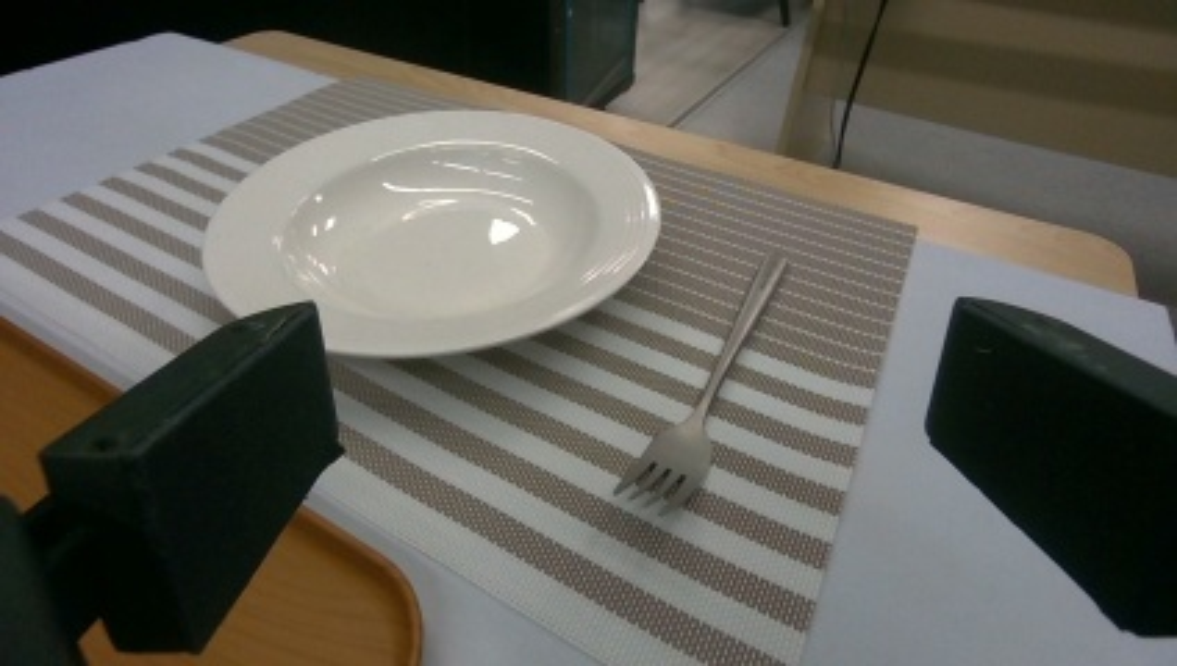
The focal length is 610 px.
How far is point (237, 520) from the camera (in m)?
0.066
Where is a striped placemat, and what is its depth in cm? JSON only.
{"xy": [775, 459], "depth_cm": 23.3}
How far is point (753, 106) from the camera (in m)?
2.204
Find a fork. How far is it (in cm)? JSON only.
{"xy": [695, 423], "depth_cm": 24.2}
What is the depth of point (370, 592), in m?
0.187
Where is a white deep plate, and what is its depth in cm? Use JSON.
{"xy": [431, 226], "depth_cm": 33.4}
